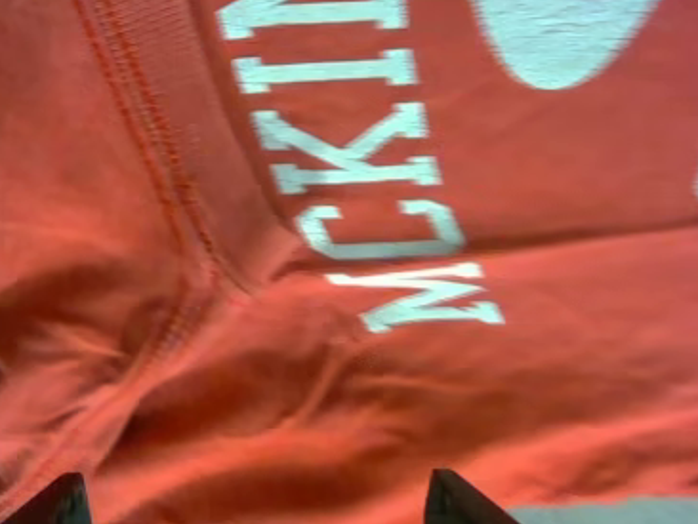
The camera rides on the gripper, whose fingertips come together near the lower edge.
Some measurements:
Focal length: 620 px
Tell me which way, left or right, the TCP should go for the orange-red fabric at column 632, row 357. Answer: Confirmed: right.
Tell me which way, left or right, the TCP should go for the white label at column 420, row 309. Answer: Confirmed: right.
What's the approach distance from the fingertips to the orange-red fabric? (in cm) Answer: It's 9.6 cm.
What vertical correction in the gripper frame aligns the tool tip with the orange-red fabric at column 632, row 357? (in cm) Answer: Shift 3.5 cm down.
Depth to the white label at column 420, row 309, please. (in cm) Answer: The depth is 18.3 cm.
